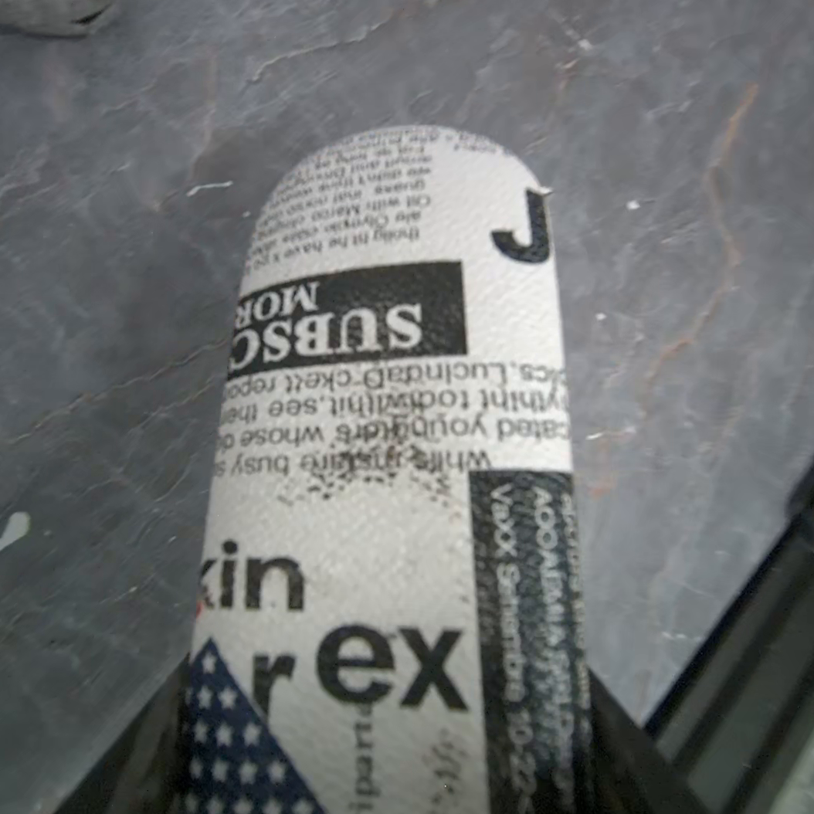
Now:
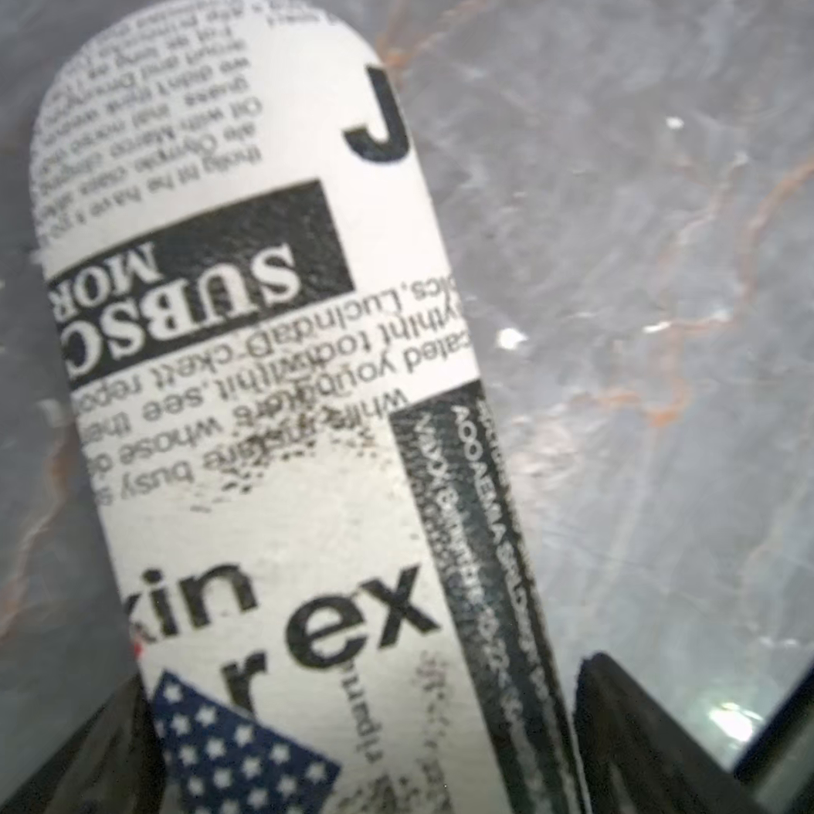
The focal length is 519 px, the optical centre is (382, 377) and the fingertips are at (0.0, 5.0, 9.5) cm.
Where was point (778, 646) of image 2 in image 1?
[674, 638]
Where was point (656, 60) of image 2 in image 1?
[589, 281]
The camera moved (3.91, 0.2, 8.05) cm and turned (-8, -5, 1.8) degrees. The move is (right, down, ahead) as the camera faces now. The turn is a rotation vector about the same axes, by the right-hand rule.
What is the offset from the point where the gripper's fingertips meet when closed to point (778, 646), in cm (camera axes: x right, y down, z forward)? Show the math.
In image 1: (674, 638)
Lens distortion: small
Without the rotation = (674, 638) rotated by (8, 5, -1.8) degrees = (725, 554)
Disparity in y = 554 - 646 = -92 px
Pixels from centre = 554 - 377 = 177 px
Depth = (focal length * move down - pixels from centre * move ahead) / disparity = (519 * 0.2 - 177 * 8.05) / (-92) = (103.8 - 1424.85) / (-92) = -1321.05 / (-92) = 14.4 cm
Right of the camera ~ 11.1 cm
Down from the camera ~ 6.9 cm
Offset = (right, down, depth) - fingertips = (11.1, 6.9, 14.4) - (0.0, 5.0, 9.5) = (11.1, 1.9, 4.9) cm
Between the fingers? no
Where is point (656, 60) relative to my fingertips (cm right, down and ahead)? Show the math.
In image 1: (589, 281)
Lens distortion: small
Without the rotation = (589, 281) rotated by (8, 5, -1.8) degrees = (648, 190)
Disparity in y = 190 - 60 = 130 px
Pixels from centre = 190 - 377 = -187 px
Depth = (focal length * move down - pixels from centre * move ahead) / disparity = (519 * 0.2 - (-187) * 8.05) / 130 = (103.8 - (-1505.35)) / 130 = 1609.15 / 130 = 12.4 cm
Right of the camera ~ 6.6 cm
Down from the camera ~ -7.1 cm
Offset = (right, down, depth) - fingertips = (6.6, -7.1, 12.4) - (0.0, 5.0, 9.5) = (6.6, -12.1, 2.9) cm
Between the fingers? no
